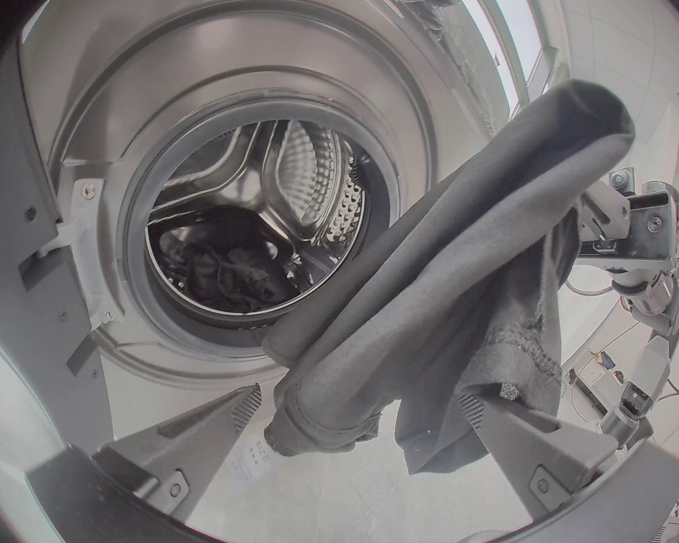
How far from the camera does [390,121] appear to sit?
18.0 centimetres

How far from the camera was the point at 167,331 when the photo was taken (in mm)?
179

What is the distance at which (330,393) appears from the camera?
7.2 cm

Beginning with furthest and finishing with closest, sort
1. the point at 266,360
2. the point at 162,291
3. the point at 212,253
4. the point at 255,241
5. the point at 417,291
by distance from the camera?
the point at 255,241 > the point at 212,253 > the point at 266,360 > the point at 162,291 > the point at 417,291

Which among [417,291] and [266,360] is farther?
[266,360]

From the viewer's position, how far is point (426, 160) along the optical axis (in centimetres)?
23.4

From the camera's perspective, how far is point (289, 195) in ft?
1.575

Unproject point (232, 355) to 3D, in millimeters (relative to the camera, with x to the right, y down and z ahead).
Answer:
(-148, 113, 255)

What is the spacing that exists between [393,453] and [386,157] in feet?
2.361

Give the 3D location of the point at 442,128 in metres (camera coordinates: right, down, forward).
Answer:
(0.123, -0.178, 0.209)

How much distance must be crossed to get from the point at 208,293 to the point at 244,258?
99 mm

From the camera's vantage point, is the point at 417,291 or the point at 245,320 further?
the point at 245,320

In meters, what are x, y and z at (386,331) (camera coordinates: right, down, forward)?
(0.016, 0.020, 0.066)

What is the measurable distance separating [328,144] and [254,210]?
23.8cm

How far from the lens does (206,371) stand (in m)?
0.241

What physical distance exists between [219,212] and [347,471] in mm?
693

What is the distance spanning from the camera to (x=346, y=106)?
0.153 m

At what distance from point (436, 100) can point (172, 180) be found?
17.16 inches

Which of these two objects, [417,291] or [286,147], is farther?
[286,147]

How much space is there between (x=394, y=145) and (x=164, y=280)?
306 millimetres

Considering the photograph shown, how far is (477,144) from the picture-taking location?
0.259 meters

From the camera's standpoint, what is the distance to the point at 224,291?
0.330 metres

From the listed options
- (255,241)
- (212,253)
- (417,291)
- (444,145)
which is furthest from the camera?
(255,241)
